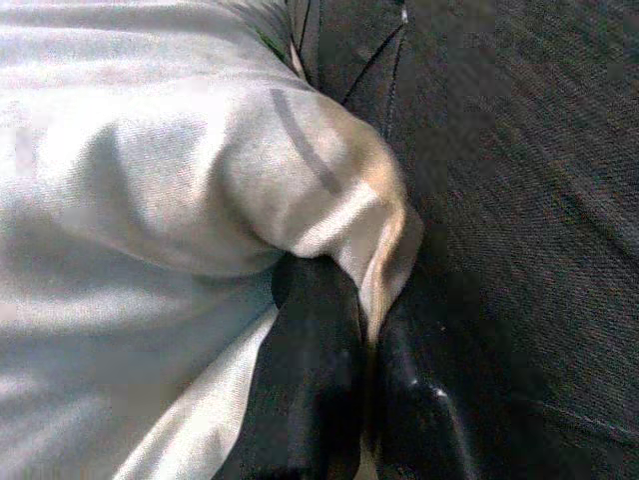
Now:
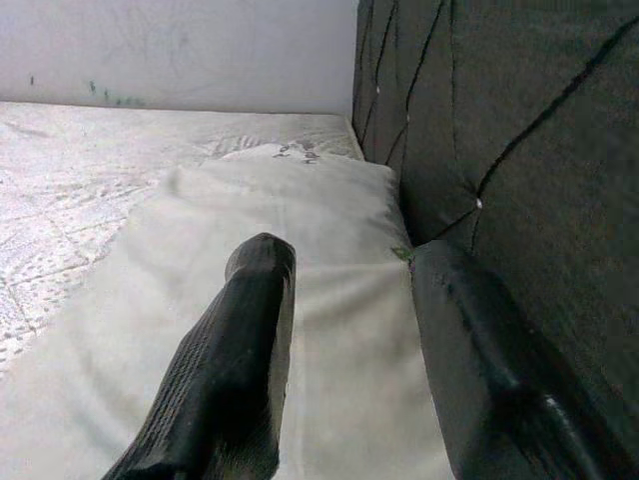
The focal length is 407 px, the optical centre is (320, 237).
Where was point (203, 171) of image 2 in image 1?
out of view
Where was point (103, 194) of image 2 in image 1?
out of view
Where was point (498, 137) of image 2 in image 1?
out of view
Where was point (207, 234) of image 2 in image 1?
out of view
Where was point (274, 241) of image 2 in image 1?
on the gripper
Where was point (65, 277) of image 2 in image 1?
out of view
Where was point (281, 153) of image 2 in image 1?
out of view
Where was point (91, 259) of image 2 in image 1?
out of view
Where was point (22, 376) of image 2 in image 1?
out of view
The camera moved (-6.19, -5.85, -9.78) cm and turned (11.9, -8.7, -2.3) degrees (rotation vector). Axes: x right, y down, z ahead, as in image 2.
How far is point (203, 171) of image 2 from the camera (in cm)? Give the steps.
Match in image 1: out of view, so can't triangulate
Depth ≈ 47.2 cm
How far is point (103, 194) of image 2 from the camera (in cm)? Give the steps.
Match in image 1: out of view, so can't triangulate
Depth ≈ 75.7 cm
